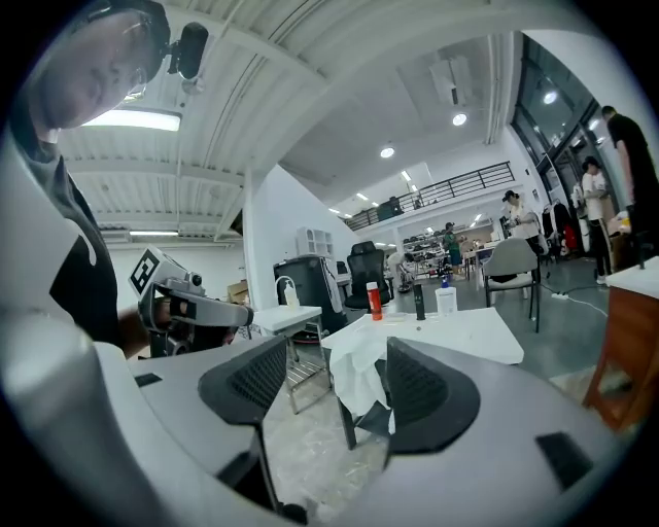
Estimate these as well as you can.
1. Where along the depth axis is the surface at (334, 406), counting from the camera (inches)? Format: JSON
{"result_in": 39.2}
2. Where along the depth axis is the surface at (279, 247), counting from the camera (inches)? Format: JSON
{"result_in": 114.8}
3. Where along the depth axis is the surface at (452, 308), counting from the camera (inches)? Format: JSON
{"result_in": 22.3}
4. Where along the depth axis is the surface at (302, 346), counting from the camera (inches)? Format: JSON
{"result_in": 64.9}
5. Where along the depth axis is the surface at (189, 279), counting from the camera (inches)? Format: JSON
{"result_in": 7.5}
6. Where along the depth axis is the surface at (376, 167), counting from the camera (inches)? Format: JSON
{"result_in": 219.9}
